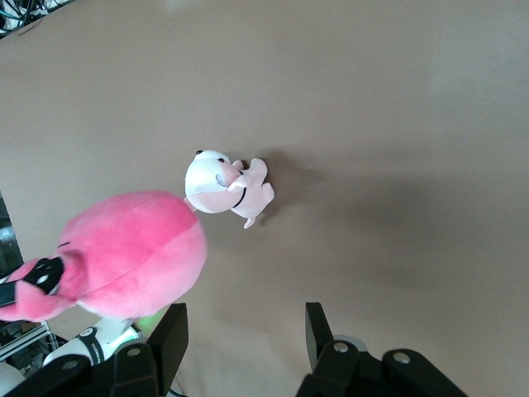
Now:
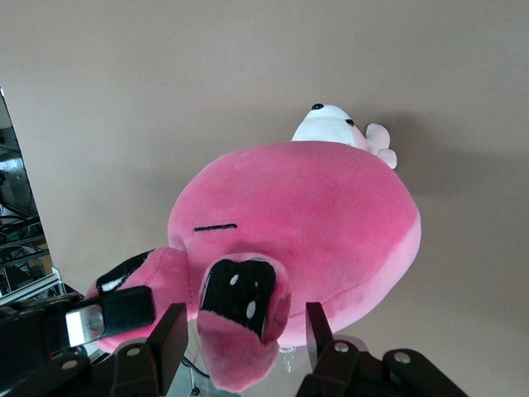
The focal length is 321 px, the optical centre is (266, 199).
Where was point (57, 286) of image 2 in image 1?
[48, 337]
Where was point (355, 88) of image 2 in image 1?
[240, 135]
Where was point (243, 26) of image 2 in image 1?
[164, 100]
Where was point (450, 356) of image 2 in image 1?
[345, 327]
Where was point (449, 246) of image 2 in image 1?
[322, 239]
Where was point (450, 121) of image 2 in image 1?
[300, 150]
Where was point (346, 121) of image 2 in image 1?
[218, 159]
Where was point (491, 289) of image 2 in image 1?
[355, 267]
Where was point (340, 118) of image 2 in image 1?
[213, 158]
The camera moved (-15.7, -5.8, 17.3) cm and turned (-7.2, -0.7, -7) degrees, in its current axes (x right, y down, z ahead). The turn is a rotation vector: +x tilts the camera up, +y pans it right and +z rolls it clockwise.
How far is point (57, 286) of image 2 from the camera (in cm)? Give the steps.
Same point in image 1: (48, 337)
Lens distortion: small
Without the rotation = (48, 337) rotated by (7.2, 0.7, 7) degrees = (50, 265)
Disparity in y = 265 - 286 = -21 px
Pixels from centre = 265 - 199 = 66 px
Depth = (focal length * move down - pixels from centre * move ahead) / disparity = (321 * (-5.8) - 66 * 17.3) / (-21) = (-1861.8 - 1141.8) / (-21) = -3003.6 / (-21) = 143.0 cm
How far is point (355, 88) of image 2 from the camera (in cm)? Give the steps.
Same point in image 1: (240, 135)
Lens distortion: small
Without the rotation = (240, 135) rotated by (7.2, 0.7, 7) degrees = (254, 89)
Disparity in x = 254 - 355 = -101 px
Pixels from centre = 254 - 266 = -12 px
Depth = (focal length * move right - pixels from centre * move ahead) / disparity = (321 * (-15.7) - (-12) * 17.3) / (-101) = (-5039.7 - (-207.6)) / (-101) = -4832.1 / (-101) = 47.8 cm
